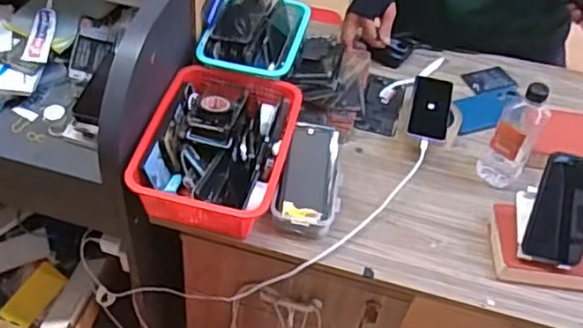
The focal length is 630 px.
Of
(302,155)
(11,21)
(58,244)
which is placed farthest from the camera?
(58,244)

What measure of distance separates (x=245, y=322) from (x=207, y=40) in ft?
1.762

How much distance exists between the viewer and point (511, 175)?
107.3 cm

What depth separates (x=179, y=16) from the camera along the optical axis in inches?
39.55

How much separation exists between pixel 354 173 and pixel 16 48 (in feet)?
2.058

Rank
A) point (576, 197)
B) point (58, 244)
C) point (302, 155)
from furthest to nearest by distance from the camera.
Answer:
point (58, 244) → point (302, 155) → point (576, 197)

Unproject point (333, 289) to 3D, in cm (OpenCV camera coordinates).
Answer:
(6.8, 21.2, 109.0)

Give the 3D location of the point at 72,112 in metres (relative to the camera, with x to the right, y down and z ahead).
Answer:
(-0.362, -0.085, 1.010)

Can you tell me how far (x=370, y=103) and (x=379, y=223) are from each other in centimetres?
26.7

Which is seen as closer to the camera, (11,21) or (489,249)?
(489,249)

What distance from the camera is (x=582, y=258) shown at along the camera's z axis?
0.921 metres

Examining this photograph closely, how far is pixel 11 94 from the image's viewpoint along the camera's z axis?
104.2 cm

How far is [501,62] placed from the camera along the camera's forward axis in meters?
1.290

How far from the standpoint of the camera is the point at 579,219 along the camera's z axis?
0.900 m

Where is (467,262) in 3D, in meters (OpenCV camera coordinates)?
(0.256, 0.144, 0.976)

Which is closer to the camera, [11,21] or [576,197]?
[576,197]

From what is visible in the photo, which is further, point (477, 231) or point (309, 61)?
point (309, 61)

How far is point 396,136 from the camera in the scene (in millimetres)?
1132

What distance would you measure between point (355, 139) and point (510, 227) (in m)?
0.290

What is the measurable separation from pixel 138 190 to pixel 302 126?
278mm

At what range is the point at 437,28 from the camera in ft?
4.195

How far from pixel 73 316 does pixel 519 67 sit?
1029mm

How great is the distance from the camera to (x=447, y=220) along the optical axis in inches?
40.61
